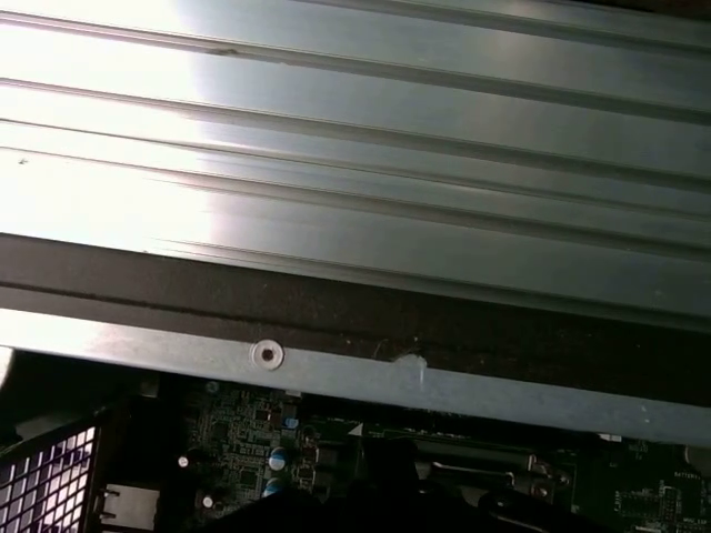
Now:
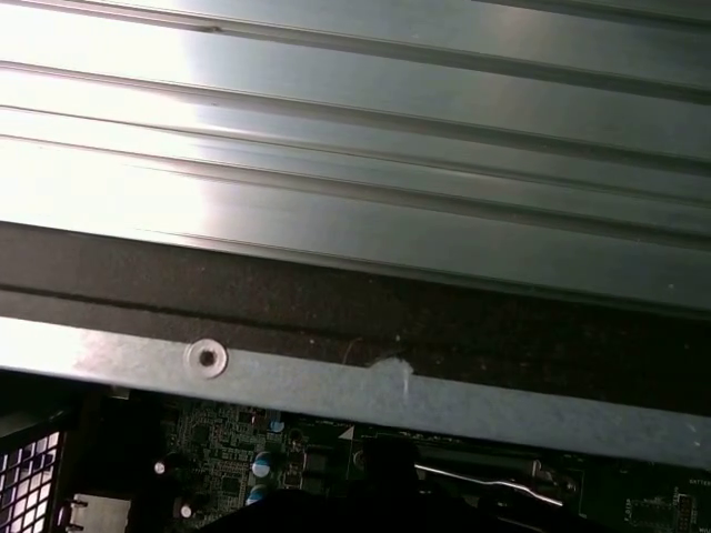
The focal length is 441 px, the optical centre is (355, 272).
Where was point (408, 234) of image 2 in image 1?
[412, 244]
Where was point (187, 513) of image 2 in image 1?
[208, 503]
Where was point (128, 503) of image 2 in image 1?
[157, 493]
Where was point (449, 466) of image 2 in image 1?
[449, 461]
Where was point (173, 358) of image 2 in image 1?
[241, 354]
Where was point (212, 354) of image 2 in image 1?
[271, 352]
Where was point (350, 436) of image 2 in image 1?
[359, 433]
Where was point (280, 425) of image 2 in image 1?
[295, 422]
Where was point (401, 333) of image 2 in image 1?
[418, 335]
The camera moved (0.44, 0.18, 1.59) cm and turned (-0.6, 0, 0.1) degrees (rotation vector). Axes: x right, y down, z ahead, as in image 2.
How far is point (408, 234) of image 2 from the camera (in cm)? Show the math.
Same point in image 1: (412, 244)
Lens distortion: small
Without the rotation = (412, 244) rotated by (0.6, 0, -0.1) degrees = (412, 239)
Parallax in y = 239 − 234 = 5 px, too small to triangulate
Depth by eye ≈ 23.6 cm
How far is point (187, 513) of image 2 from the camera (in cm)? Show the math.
Same point in image 1: (208, 503)
Lens distortion: small
Without the rotation = (208, 503) rotated by (0.6, 0, -0.1) degrees = (209, 497)
Parallax in x = 209 − 187 = 22 px
Pixels from centre = 209 − 355 = -146 px
Depth = (focal length × move right − pixels from centre × move ahead) / parallax = (441 × 0.44 − (-146) × 1.59) / 22 = (194.04 − (-232.14)) / 22 = 426.18 / 22 = 19.4 cm
